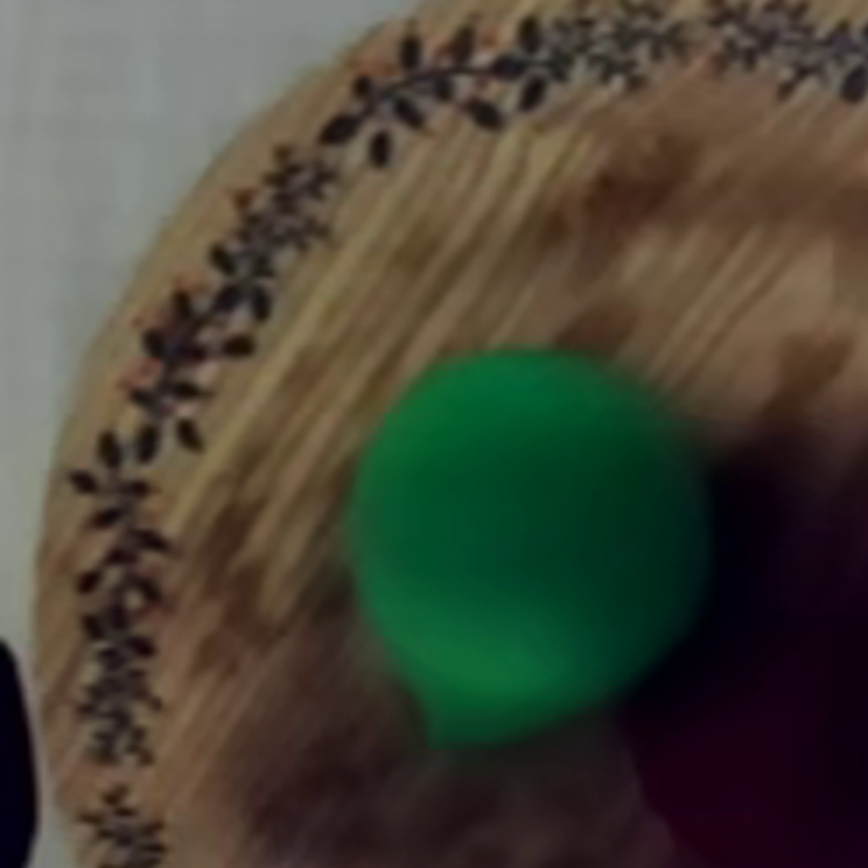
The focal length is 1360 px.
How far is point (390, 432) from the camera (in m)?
0.24
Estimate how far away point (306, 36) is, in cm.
30.3
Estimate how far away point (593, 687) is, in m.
0.24
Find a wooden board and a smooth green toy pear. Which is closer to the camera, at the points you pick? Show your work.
Wooden board: at (778, 162), depth ~ 26.6 cm
Smooth green toy pear: at (526, 523), depth ~ 22.7 cm
Depths: 22.7 < 26.6
Answer: smooth green toy pear
